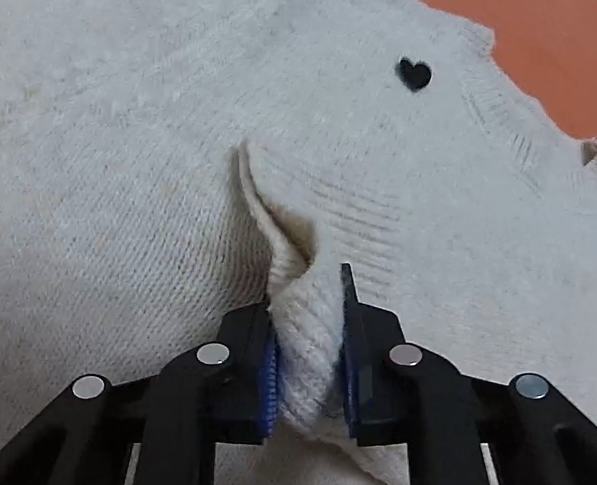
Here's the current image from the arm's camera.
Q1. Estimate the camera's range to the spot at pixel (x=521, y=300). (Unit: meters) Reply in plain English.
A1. From the viewpoint of this photo, the spot at pixel (x=521, y=300) is 0.173 metres away.

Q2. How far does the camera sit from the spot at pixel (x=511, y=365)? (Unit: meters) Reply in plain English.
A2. From where the picture was taken, the spot at pixel (x=511, y=365) is about 0.160 metres away.

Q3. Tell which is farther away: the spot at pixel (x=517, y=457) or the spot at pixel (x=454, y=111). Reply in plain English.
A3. Of the spot at pixel (x=517, y=457) and the spot at pixel (x=454, y=111), the one sitting further away is the spot at pixel (x=454, y=111).

